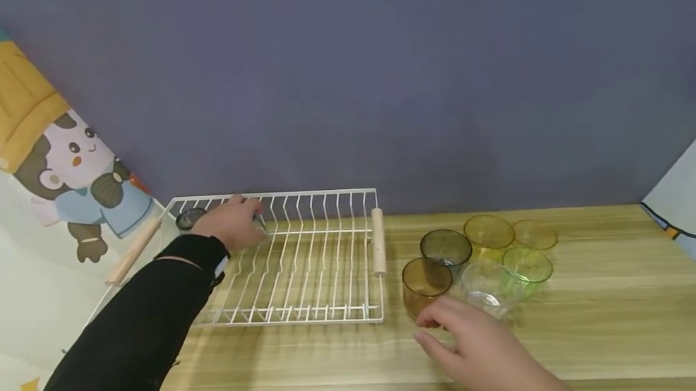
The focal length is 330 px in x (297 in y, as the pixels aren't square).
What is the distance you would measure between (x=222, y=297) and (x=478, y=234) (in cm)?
48.0

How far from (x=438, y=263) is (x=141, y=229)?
51.8 centimetres

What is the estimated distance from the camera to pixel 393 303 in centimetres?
55.9

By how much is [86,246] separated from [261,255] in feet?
0.84

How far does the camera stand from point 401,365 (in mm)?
478

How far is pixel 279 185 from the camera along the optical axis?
0.66m

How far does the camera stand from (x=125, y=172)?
0.61 meters

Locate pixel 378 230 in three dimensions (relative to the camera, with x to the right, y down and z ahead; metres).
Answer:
(0.049, 0.061, 0.521)

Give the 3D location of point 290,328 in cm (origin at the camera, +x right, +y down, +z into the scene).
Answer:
(-9.3, 24.0, 54.0)

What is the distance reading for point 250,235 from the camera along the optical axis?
50.9 centimetres

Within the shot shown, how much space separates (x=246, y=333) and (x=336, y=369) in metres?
0.17

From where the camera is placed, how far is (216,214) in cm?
52.9

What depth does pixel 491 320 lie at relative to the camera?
34.6 centimetres

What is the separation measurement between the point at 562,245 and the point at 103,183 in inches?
32.83

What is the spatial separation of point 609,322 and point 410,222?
37.5 centimetres

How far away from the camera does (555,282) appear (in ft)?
1.80

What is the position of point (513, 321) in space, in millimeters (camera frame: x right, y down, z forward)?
(262, 223, 508)

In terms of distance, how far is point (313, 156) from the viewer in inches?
26.12
